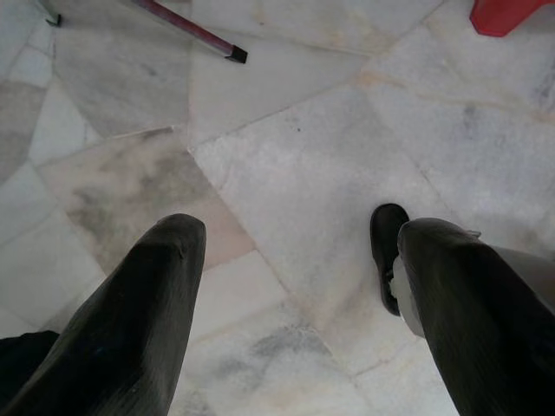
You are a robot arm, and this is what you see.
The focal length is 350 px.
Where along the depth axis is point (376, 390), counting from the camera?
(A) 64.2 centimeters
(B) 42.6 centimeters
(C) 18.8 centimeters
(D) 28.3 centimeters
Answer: (A) 64.2 centimeters
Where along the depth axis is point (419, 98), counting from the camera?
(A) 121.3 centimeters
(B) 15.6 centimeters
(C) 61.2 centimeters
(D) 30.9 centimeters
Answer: (C) 61.2 centimeters
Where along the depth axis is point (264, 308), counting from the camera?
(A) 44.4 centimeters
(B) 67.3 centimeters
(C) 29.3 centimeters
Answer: (B) 67.3 centimeters
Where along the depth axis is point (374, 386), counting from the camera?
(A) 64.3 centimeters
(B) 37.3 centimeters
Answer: (A) 64.3 centimeters
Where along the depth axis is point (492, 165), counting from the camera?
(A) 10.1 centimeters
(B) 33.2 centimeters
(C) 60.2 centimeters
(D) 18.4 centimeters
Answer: (C) 60.2 centimeters
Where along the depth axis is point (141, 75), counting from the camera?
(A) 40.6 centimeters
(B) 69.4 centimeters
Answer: (B) 69.4 centimeters
